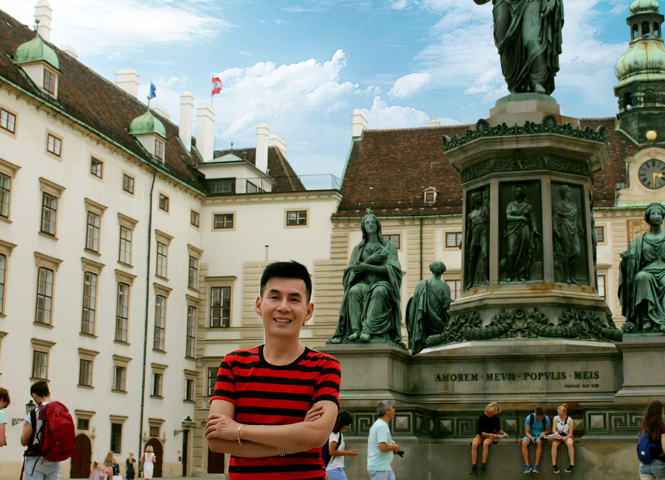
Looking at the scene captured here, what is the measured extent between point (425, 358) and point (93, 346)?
31436 mm

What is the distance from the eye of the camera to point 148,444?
151 feet

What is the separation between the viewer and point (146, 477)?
124 ft

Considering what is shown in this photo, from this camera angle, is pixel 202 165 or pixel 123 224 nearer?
pixel 123 224

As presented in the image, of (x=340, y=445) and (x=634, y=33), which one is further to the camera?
(x=634, y=33)

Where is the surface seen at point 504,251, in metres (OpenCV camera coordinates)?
(3.02, 0.20, 18.59)

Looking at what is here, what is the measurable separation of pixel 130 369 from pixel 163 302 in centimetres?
523

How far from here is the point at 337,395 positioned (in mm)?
4563

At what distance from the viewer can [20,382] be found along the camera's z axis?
1640 inches

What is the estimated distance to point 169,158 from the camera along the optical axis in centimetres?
5772

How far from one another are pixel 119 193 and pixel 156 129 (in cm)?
536

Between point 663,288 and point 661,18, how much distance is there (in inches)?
2098

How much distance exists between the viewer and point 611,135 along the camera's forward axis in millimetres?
60363

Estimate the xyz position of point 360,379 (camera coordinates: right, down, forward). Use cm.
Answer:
(46, 232, 1770)

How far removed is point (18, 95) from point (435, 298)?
2794 cm

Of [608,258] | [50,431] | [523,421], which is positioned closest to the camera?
[50,431]

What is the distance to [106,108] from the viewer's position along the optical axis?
5345 centimetres

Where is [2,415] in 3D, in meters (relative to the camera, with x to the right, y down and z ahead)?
(-3.25, 1.72, 10.53)

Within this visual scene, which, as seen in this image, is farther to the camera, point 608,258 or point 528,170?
point 608,258

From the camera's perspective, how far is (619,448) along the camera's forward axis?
1557cm

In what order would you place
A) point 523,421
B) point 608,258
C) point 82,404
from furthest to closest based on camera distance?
1. point 608,258
2. point 82,404
3. point 523,421

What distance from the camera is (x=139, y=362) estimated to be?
51100 mm

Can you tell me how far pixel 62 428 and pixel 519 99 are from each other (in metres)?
11.8
